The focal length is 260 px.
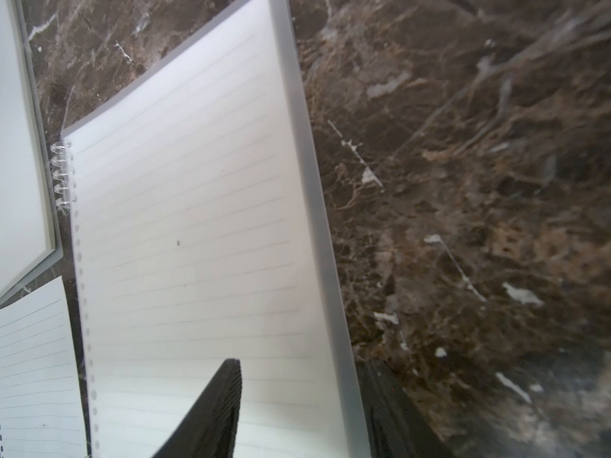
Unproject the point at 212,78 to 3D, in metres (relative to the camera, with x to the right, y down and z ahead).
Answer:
(-0.049, -0.074, 0.133)

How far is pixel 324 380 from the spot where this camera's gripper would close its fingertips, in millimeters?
16

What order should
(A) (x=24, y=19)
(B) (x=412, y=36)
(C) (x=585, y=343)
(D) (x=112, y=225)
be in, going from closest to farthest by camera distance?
(C) (x=585, y=343) → (B) (x=412, y=36) → (D) (x=112, y=225) → (A) (x=24, y=19)

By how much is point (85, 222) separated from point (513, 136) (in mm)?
246

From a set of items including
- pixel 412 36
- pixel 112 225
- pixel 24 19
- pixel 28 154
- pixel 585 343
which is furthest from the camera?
pixel 24 19

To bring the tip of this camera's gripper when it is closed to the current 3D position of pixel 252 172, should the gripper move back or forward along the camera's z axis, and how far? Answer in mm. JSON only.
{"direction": "forward", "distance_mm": 26}

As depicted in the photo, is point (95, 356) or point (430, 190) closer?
point (430, 190)

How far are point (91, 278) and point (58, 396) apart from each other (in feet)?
0.327

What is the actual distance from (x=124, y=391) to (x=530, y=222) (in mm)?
223

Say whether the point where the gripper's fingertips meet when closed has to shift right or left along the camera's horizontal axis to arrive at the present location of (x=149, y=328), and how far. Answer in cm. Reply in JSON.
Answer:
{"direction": "left", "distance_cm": 9.1}

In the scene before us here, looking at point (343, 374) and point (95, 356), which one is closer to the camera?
point (343, 374)

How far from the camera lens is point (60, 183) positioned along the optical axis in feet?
0.648

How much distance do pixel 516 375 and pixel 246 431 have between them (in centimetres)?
11.1

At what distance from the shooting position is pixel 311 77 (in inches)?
4.35

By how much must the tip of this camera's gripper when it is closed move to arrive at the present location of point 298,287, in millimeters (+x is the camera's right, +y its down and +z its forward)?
(-1, -27, 15)

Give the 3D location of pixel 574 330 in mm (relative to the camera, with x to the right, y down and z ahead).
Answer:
(77, 27, 75)

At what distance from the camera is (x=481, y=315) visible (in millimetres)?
84

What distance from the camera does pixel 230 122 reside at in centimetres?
12.7

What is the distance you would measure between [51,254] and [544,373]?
303 mm

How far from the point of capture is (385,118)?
0.098m

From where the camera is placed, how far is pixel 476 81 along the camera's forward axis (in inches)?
3.37

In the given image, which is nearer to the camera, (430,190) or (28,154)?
(430,190)

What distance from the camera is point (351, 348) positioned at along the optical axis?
101mm

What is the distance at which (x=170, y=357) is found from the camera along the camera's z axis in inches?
5.62

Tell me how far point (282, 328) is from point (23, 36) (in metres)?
0.352

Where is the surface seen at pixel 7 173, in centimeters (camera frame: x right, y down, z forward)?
(-27.5, -4.8, 23.0)

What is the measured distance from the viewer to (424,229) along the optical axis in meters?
0.091
